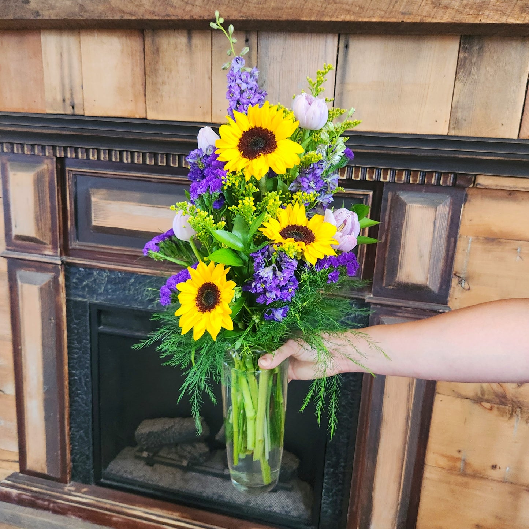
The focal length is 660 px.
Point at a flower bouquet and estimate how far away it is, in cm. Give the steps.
Pixel: (261, 260)
Edges: (231, 27), (242, 490)
Size in the image = √((242 − 231)² + (490 − 27)²) = 463 px
Actual size ≈ 60.7 cm
Depth = focal length × actual size ÷ size in the image = 660 × 60.7 ÷ 463 = 86.5 cm
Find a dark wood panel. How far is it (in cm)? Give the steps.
Pixel: (40, 367)
Edges: (34, 262), (47, 476)
Size in the image = √((47 − 34)² + (476 − 262)²) = 214 px
Actual size ≈ 47.9 cm
Depth = focal length × actual size ÷ size in the image = 660 × 47.9 ÷ 214 = 147.7 cm
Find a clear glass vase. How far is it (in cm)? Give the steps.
Pixel: (254, 423)
Edges: (254, 351), (255, 494)
Size in the image = √((255 − 254)² + (494 − 351)²) = 143 px
Actual size ≈ 20.7 cm
Depth = focal length × actual size ÷ size in the image = 660 × 20.7 ÷ 143 = 95.5 cm
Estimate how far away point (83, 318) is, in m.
1.430
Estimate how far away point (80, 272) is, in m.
1.400
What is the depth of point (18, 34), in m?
1.287
